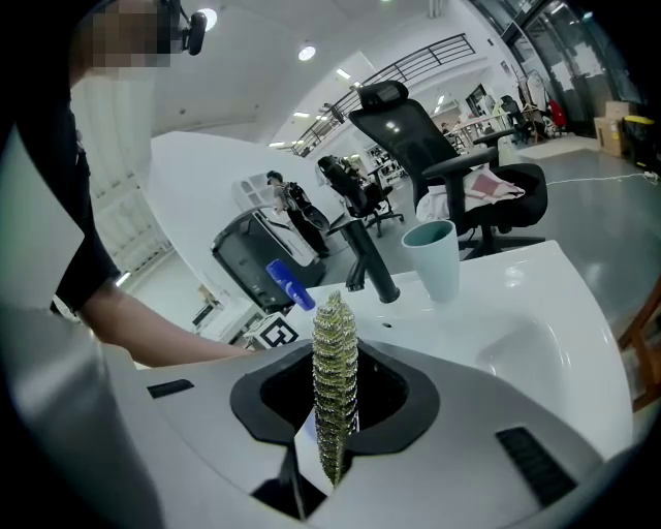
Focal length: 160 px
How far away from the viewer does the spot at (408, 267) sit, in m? Roughly 1.147 meters.
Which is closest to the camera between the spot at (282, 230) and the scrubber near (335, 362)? the scrubber near (335, 362)
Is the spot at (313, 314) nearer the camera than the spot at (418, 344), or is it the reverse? the spot at (418, 344)
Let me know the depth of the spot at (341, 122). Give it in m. The camera is 4.123 meters from the spot at (341, 122).
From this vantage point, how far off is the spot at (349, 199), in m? Looks like 1.749 meters.
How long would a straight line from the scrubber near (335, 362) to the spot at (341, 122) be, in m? Straight line: 6.195 meters.
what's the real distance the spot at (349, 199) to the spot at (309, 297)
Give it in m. My estimate is 1.558 meters.
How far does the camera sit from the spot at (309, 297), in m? 0.453 meters, roughly.
